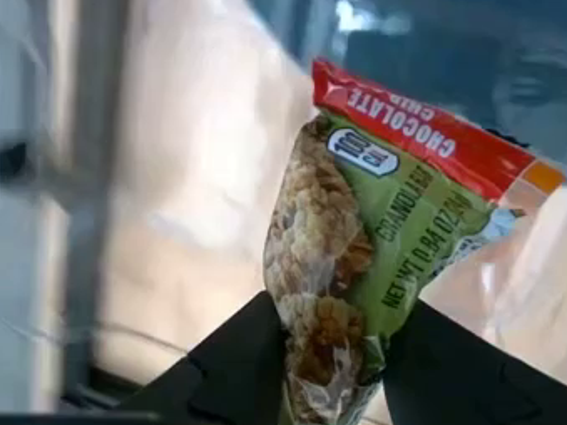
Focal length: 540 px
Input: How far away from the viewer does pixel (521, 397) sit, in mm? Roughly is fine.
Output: about 63 millimetres
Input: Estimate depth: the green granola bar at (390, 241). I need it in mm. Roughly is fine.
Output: about 82 millimetres
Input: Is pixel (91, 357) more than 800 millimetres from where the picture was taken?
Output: no
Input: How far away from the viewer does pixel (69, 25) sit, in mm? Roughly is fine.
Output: about 267 millimetres
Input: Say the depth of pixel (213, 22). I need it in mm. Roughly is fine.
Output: about 264 millimetres
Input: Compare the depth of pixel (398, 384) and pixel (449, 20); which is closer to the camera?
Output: pixel (398, 384)
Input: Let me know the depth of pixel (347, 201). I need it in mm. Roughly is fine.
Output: about 86 millimetres
